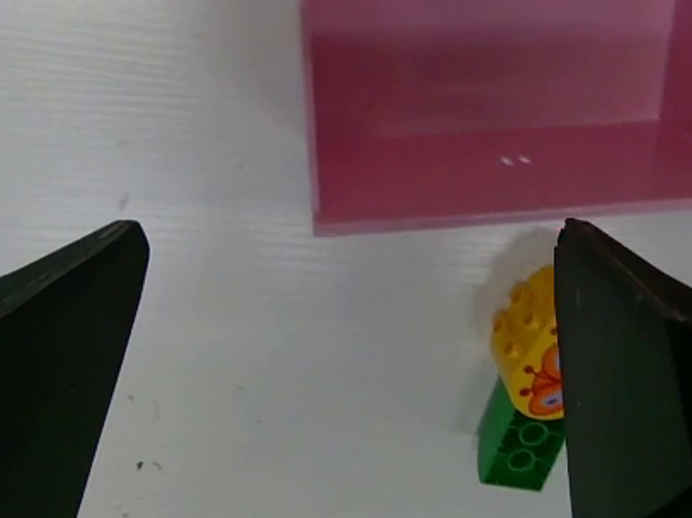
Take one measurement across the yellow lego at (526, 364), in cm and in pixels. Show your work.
Actual span ≈ 5.7 cm
Opposite edges: (520, 284), (530, 416)
Span in pixels = sqrt((530 - 520)^2 + (416 - 284)^2) = 132 px
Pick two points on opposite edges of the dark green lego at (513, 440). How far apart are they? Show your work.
Actual span ≈ 3.8 cm
Opposite edges: (479, 426), (556, 458)
Span in pixels = sqrt((556 - 479)^2 + (458 - 426)^2) = 83 px
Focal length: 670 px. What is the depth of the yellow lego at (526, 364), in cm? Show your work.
Distance from the camera = focal length * actual span / span in pixels = 670 * 5.7 / 132 = 28.9 cm
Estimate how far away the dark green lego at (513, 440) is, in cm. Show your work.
Distance from the camera = focal length * actual span / span in pixels = 670 * 3.8 / 83 = 30.7 cm
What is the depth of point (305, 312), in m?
0.30
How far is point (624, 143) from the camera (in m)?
0.25
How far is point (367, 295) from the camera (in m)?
0.30
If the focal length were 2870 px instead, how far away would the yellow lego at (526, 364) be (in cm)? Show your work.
Distance from the camera = focal length * actual span / span in pixels = 2870 * 5.7 / 132 = 123.9 cm
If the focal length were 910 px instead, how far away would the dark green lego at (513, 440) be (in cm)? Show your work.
Distance from the camera = focal length * actual span / span in pixels = 910 * 3.8 / 83 = 41.7 cm
